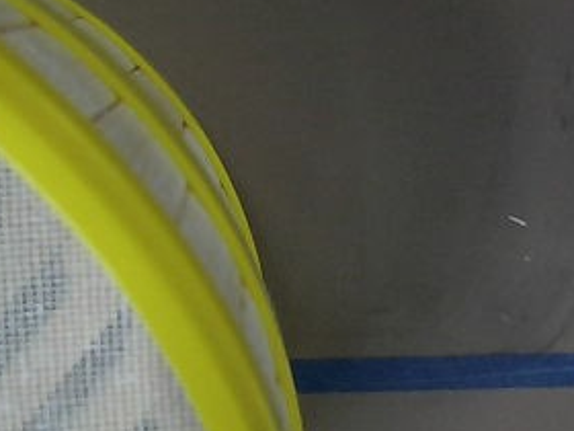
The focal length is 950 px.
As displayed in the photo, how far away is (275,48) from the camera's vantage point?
0.24 m

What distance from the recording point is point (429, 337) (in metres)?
0.26

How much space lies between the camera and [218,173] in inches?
9.32

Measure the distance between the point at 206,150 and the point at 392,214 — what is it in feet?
0.17

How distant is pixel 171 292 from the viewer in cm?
11.0

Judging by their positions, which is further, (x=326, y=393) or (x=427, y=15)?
(x=326, y=393)

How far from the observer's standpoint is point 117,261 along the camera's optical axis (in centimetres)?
10.8

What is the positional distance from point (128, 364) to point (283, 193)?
0.353ft

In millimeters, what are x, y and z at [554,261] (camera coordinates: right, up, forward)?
(70, -12, 256)

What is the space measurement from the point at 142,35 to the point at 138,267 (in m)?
0.14

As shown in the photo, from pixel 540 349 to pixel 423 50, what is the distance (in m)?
0.09

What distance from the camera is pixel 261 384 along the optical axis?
12.0cm

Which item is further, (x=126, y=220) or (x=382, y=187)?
(x=382, y=187)

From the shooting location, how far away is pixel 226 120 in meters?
0.24

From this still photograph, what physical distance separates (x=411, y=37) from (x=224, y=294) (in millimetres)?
137

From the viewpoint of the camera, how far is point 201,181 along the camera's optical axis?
0.508 feet

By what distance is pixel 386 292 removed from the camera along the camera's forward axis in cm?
25.5

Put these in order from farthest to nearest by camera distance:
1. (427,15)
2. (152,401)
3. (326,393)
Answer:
1. (326,393)
2. (427,15)
3. (152,401)

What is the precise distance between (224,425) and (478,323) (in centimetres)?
15.5

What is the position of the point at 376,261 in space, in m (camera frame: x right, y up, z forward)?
(0.023, -0.012, 0.253)

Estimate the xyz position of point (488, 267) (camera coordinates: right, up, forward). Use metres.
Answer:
(0.053, -0.014, 0.255)

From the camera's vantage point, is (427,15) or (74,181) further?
(427,15)

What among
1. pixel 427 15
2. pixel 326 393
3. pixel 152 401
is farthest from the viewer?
pixel 326 393
